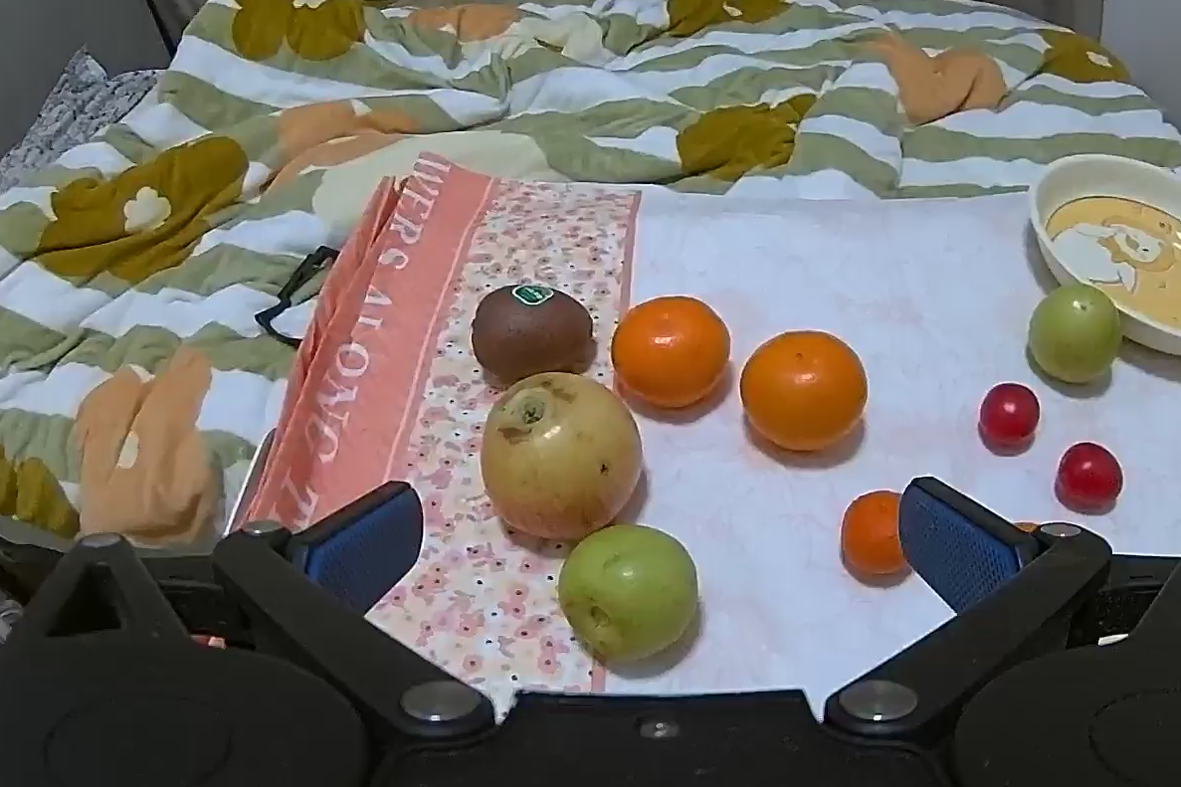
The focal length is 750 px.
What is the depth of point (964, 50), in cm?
103.4
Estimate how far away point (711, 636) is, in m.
0.289
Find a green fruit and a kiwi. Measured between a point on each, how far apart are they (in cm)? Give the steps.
Green fruit: at (628, 588), depth ~ 26.1 cm
Kiwi: at (522, 327), depth ~ 37.7 cm
Difference in the image plane ~ 11.1 cm
Depth difference = 37.7 - 26.1 = 11.6 cm
Straight-line distance = sqrt(difference in the image plane**2 + depth difference**2) = sqrt(11.1**2 + 11.6**2) = 16.1 cm
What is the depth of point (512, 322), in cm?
37.7
